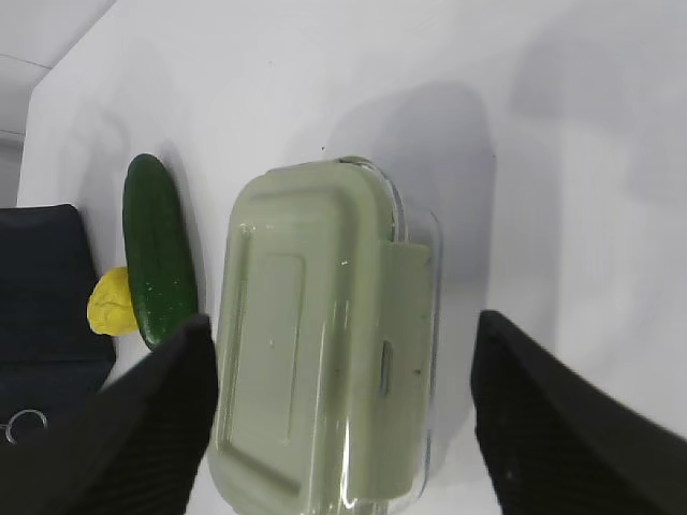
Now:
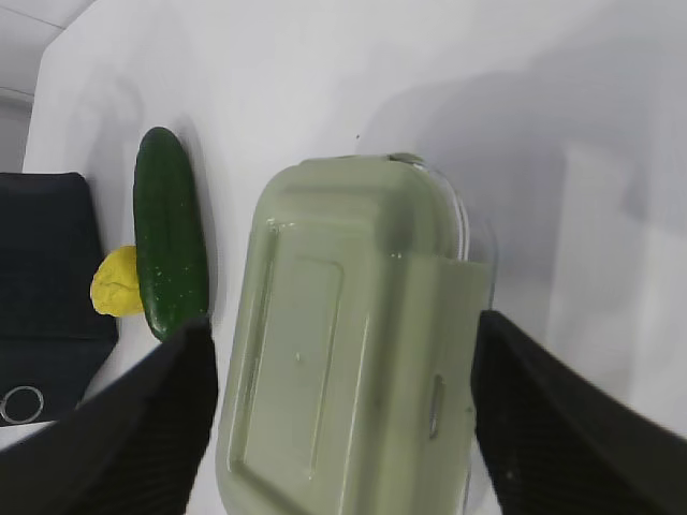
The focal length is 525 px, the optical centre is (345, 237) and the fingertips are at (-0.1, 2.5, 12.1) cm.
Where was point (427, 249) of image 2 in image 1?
[372, 235]
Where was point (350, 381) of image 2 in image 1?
[314, 356]
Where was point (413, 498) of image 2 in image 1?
[373, 450]
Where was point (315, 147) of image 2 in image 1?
[284, 160]
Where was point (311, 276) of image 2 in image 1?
[279, 270]
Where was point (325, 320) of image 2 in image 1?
[292, 307]
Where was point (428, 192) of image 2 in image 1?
[370, 186]
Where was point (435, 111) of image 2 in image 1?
[386, 120]
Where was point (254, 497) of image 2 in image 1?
[240, 469]
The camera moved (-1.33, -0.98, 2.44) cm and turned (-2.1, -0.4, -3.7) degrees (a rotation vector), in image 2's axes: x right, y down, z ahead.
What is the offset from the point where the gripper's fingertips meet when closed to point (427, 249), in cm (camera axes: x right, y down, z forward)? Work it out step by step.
Same point in image 1: (372, 235)
Lens distortion: small
With the camera's turn undone = (372, 235) rotated by (2.1, 0.4, 3.7) degrees = (376, 218)
Disparity in x = 376 - 427 = -51 px
Pixels from centre = 376 - 345 = 31 px
Depth = (focal length · move right - pixels from centre · move ahead) / disparity = (525 · (-1.33) - 31 · 2.44) / (-51) = (-698.25 - 75.64) / (-51) = -773.89 / (-51) = 15.2 cm
Right of the camera = (x - centre x) · depth / focal length = (427 - 345) · 15.2 / 525 = 2.4 cm
Down from the camera = (y - centre y) · depth / focal length = (249 - 237) · 15.2 / 525 = 0.3 cm
Offset = (right, down, depth) - fingertips = (2.4, 0.3, 15.2) - (-0.1, 2.5, 12.1) = (2.5, -2.2, 3.1) cm
If I closed now, would that point be between the fingertips? no
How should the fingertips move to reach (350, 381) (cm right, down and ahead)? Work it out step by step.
Same point in image 1: (314, 356)
Lens distortion: small
With the camera's turn undone = (314, 356) rotated by (2.1, 0.4, 3.7) degrees = (311, 334)
Disparity in y = 334 - 381 = -47 px
Pixels from centre = 334 - 237 = 97 px
Depth = (focal length · move down - pixels from centre · move ahead) / disparity = (525 · (-0.98) - 97 · 2.44) / (-47) = (-514.5 - 236.68) / (-47) = -751.18 / (-47) = 16.0 cm
Right of the camera = (x - centre x) · depth / focal length = (350 - 345) · 16.0 / 525 = 0.2 cm
Down from the camera = (y - centre y) · depth / focal length = (381 - 237) · 16.0 / 525 = 4.4 cm
Offset = (right, down, depth) - fingertips = (0.2, 4.4, 16.0) - (-0.1, 2.5, 12.1) = (0.3, 1.9, 3.9) cm
If I closed now, would that point be between the fingertips? no
